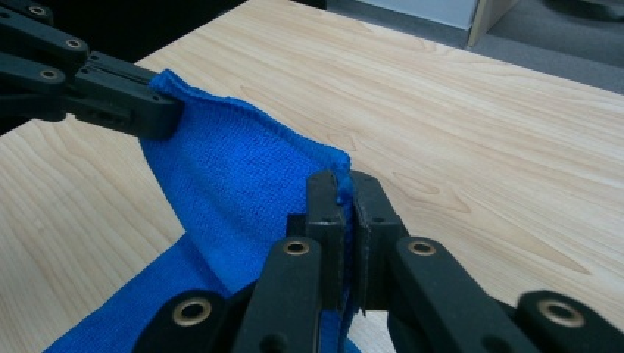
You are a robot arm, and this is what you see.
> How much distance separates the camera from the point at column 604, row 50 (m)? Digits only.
1.225
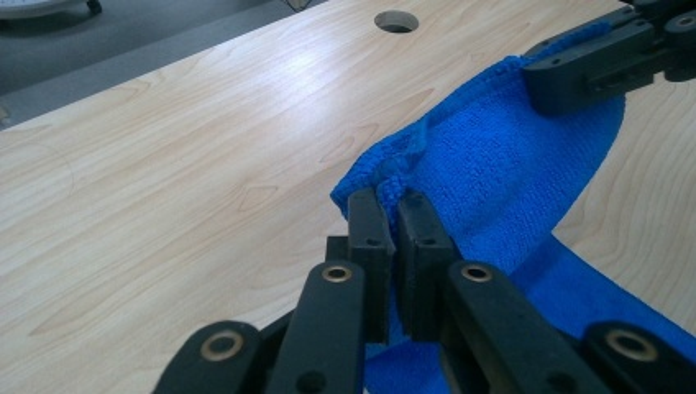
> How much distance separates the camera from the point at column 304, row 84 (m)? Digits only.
0.322
